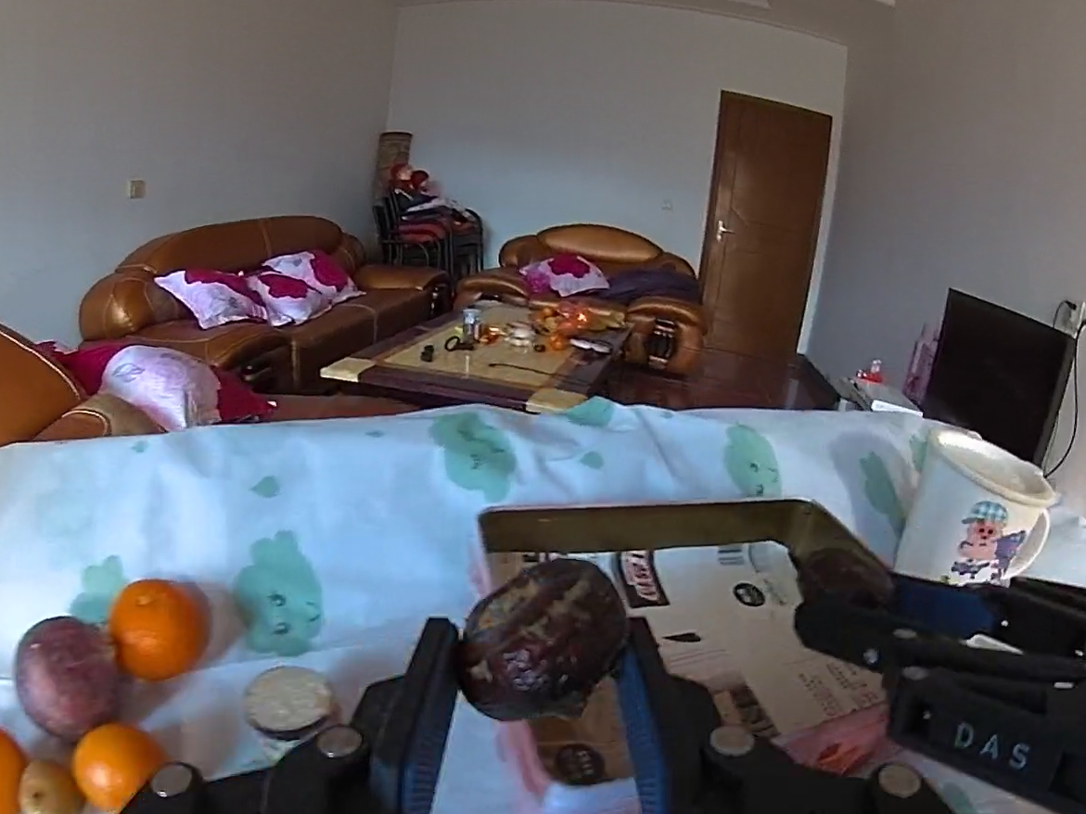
gripper opening for the wrinkled dark fruit at (543,642) ... 3.7 cm
viewer distance to the purple fruit at (66,690) ... 14.6 cm
